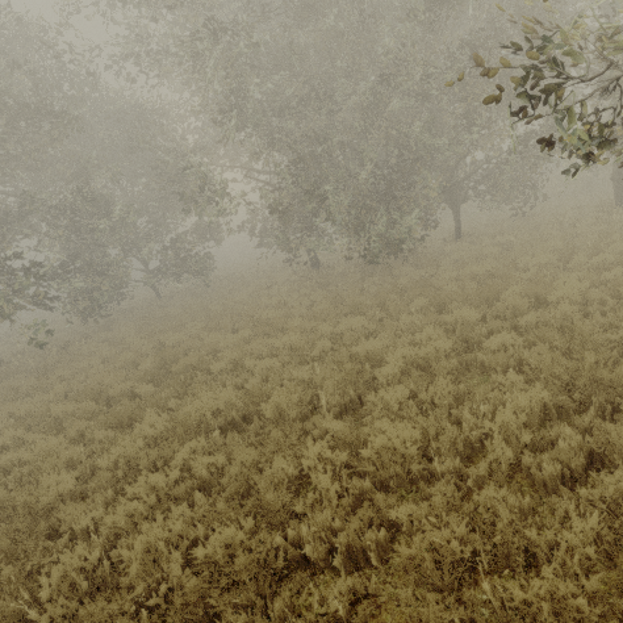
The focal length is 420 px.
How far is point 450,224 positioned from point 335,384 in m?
19.1

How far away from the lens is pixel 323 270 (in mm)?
19257

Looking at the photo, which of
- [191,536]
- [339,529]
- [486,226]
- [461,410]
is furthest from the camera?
[486,226]

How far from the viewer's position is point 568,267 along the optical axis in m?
10.2

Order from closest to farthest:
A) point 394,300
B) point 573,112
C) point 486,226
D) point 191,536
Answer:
1. point 573,112
2. point 191,536
3. point 394,300
4. point 486,226

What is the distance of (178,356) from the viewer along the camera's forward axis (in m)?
12.8

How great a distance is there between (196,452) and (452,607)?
4212mm

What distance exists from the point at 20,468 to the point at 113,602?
483 centimetres

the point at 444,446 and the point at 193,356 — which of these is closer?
the point at 444,446

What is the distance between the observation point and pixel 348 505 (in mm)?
4688

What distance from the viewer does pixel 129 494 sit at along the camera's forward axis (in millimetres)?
5602

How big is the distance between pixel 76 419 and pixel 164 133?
12.5 m

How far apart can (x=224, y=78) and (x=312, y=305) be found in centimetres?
747

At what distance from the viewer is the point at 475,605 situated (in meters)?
3.38

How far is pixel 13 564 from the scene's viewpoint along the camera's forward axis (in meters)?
5.32

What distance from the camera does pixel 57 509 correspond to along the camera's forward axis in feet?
20.5

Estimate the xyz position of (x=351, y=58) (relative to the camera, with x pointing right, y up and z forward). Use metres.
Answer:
(1.32, 8.10, 13.04)

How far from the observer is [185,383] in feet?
31.9

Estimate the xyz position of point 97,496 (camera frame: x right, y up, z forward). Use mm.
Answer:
(-2832, -2471, 6126)

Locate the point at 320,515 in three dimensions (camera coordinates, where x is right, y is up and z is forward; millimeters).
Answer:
(116, -2132, 4518)

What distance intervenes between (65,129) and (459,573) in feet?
57.5

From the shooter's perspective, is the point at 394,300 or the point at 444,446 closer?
the point at 444,446

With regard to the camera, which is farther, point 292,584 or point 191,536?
point 191,536
